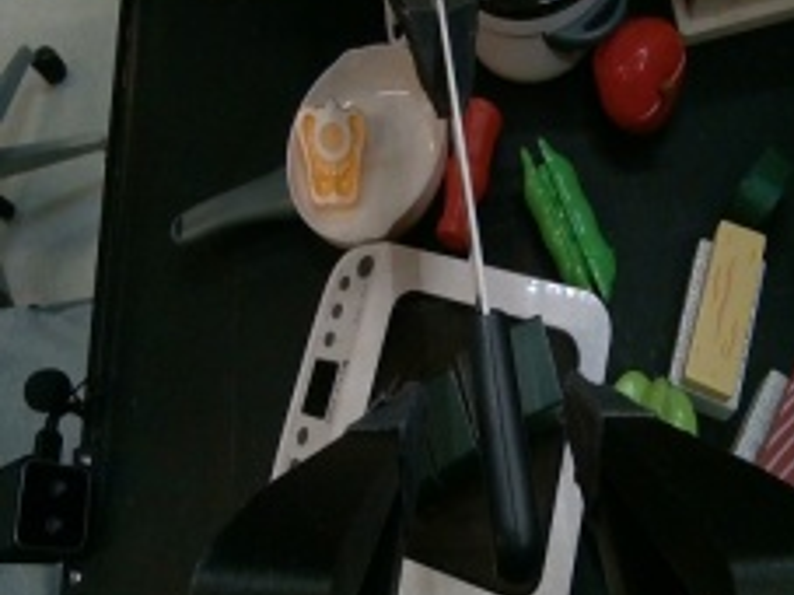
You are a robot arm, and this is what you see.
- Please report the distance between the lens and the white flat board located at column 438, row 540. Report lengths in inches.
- About 11.5 in from the camera.
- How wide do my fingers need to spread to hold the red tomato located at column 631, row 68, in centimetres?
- Maybe 5.4 cm.
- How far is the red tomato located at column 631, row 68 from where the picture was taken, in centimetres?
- Maybe 34.3 cm.
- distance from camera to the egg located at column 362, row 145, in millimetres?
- Estimated at 393 mm.
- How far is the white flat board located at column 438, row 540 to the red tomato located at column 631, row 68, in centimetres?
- My estimate is 24.5 cm.
